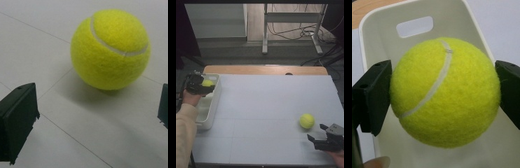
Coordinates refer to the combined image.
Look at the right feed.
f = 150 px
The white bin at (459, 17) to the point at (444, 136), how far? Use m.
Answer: It's about 0.120 m.
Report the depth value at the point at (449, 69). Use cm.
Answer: It's about 6.2 cm away.
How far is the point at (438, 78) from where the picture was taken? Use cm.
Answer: It's roughly 6.2 cm from the lens.
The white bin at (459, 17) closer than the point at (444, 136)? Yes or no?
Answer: No
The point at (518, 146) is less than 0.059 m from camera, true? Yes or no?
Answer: No
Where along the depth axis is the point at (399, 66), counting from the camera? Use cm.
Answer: About 7.6 cm.
